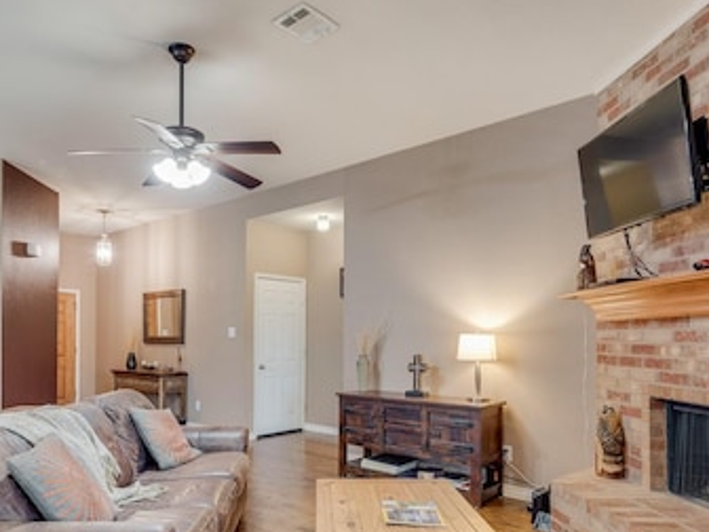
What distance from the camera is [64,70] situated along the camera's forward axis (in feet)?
11.0

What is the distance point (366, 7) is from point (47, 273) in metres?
4.39

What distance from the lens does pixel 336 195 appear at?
5.49 metres

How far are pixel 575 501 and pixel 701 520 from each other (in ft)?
1.89

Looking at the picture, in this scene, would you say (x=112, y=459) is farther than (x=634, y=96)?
No

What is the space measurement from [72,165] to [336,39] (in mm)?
3146

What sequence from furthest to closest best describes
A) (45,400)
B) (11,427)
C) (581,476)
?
1. (45,400)
2. (581,476)
3. (11,427)

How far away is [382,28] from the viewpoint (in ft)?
10.2

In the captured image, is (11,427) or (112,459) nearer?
(11,427)

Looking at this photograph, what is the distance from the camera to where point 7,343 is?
4806mm

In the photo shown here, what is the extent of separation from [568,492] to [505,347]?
1.35 meters

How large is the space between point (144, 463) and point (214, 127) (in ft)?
8.25

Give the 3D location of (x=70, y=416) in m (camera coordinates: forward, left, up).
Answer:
(2.47, 1.38, -0.74)

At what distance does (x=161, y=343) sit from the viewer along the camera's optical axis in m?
6.84

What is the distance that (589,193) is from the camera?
137 inches

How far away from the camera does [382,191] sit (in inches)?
202

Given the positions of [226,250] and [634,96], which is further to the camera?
[226,250]

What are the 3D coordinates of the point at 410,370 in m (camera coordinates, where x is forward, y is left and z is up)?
(4.59, -0.44, -0.90)

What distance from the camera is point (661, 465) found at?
3.04m

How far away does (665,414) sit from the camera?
121 inches

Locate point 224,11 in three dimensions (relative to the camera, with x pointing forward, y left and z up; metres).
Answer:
(2.85, 0.66, 1.23)

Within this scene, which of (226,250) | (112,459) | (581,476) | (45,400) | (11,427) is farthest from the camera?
(226,250)

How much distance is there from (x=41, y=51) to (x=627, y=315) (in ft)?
11.8
